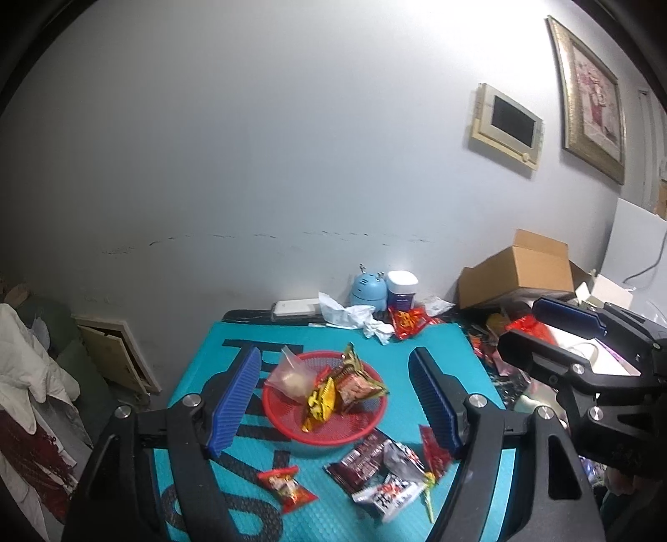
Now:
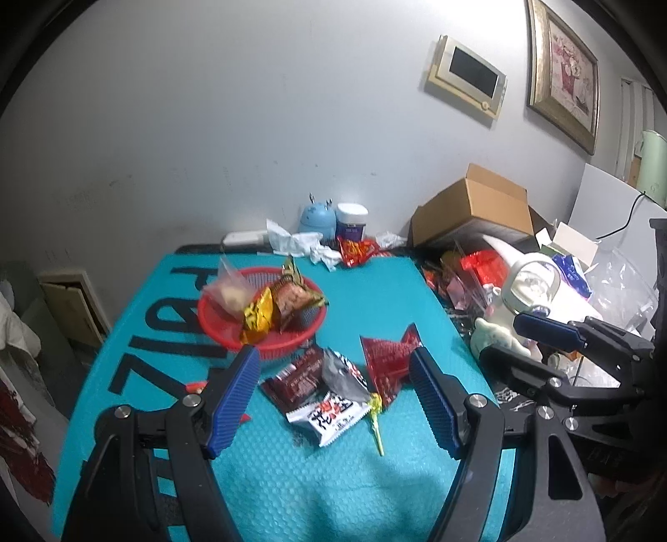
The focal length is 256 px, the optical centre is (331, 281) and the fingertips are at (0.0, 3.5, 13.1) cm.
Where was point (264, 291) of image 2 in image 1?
[325, 377]
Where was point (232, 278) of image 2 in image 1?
[294, 367]
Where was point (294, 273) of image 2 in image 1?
[354, 361]
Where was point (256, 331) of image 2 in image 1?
[321, 421]
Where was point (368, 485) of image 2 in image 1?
out of view
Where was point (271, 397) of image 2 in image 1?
[337, 479]
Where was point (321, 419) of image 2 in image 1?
[383, 499]
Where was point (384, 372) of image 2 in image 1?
[438, 454]
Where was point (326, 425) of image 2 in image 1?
[388, 504]
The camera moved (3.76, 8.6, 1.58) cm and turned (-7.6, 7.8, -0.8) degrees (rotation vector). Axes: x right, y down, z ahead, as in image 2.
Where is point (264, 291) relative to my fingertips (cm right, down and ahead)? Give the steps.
Same point in image 1: (325, 377)
Lens distortion: too large to triangulate
Depth by eye ≈ 35.8 cm
Right of the camera ≈ -9.7 cm
Down from the camera ≈ 1.4 cm
Offset = (right, down, depth) - fingertips = (-9.7, 1.4, 35.8) - (0.0, 3.5, 13.1) = (-9.7, -2.1, 22.7) cm
Between the fingers? no
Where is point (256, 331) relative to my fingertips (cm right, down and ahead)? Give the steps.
Same point in image 1: (321, 421)
Lens distortion: too large to triangulate
Depth by eye ≈ 32.6 cm
Right of the camera ≈ -10.0 cm
Down from the camera ≈ 6.6 cm
Offset = (right, down, depth) - fingertips = (-10.0, 6.6, 32.6) - (0.0, 3.5, 13.1) = (-10.0, 3.1, 19.5) cm
Between the fingers? no
